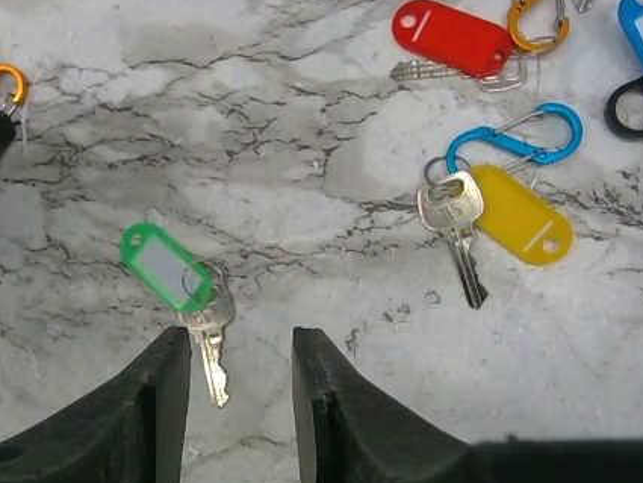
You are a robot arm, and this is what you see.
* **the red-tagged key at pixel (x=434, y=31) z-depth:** 24.0 cm
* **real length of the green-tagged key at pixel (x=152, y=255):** 4.9 cm
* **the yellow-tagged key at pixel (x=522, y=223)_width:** 2.2 cm
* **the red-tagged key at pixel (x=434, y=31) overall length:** 4.8 cm
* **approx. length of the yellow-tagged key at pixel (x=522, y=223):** 4.0 cm
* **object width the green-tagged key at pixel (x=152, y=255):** 2.2 cm
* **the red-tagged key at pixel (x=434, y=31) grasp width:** 2.2 cm
